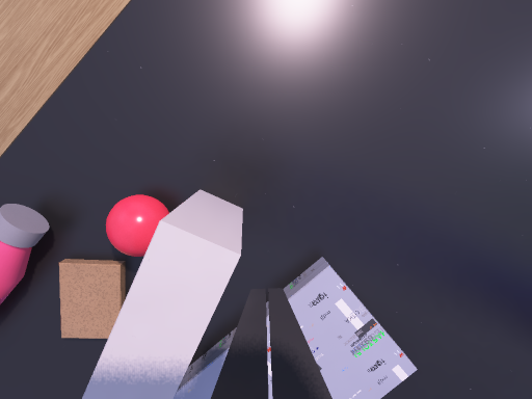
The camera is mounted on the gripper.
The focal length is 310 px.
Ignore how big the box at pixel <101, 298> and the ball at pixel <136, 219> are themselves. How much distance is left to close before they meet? 1.9 centimeters
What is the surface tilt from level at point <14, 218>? 89 deg
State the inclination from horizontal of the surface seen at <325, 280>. 0 deg
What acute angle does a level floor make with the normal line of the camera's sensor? 81 deg
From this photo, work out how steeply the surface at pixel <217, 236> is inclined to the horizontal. 90 deg
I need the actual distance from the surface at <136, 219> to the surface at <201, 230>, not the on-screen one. 7.9 centimeters
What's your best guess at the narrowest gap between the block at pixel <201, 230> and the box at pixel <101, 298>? 0.7 centimeters
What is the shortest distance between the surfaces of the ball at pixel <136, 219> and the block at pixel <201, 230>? 0.4 centimeters
